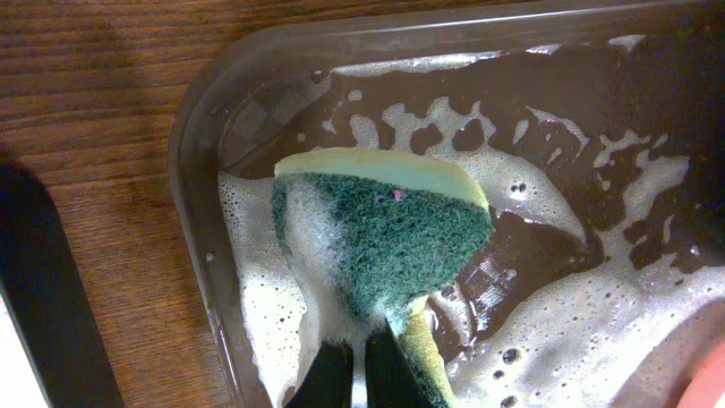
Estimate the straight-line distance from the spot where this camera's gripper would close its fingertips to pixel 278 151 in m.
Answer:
0.076

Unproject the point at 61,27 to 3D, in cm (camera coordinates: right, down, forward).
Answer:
(-9.8, -5.8, 11.8)

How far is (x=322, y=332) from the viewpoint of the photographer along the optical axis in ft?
0.293

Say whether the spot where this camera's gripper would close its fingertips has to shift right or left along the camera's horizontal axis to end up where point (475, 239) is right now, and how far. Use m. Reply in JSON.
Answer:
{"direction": "right", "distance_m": 0.027}

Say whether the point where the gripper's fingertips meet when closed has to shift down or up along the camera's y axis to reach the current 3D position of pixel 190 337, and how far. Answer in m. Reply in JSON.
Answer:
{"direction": "down", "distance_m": 0.022}

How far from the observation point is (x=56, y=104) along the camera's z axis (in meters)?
0.123

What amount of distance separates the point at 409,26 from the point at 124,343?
17.0 cm

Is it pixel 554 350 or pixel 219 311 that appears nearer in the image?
pixel 219 311

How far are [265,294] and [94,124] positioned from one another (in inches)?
3.49

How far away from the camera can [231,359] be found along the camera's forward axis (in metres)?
0.161

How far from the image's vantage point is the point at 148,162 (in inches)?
5.26

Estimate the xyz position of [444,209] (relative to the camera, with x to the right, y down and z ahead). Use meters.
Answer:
(0.018, 0.001, 0.081)

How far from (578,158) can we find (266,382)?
173 millimetres

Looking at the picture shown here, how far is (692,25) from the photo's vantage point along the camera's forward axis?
0.153 meters

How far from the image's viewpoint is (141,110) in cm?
12.8

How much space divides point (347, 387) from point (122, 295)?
12.1cm

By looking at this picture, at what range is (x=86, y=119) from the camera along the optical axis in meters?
0.126

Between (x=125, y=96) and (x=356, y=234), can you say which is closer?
(x=356, y=234)

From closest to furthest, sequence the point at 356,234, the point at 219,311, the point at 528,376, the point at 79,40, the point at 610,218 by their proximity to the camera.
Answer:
the point at 356,234 → the point at 79,40 → the point at 219,311 → the point at 610,218 → the point at 528,376

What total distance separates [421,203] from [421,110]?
74 mm

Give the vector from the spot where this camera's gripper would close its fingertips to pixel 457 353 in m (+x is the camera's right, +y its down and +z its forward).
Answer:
(0.048, 0.040, 0.087)

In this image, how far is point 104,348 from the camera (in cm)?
15.0

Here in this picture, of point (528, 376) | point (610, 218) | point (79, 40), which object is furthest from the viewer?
point (528, 376)

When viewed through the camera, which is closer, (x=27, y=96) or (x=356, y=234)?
(x=356, y=234)

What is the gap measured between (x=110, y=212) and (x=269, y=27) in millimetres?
90

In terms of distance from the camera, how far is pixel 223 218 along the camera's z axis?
14.2 cm

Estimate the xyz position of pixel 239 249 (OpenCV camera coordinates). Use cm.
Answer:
(-5.0, 1.8, 14.7)
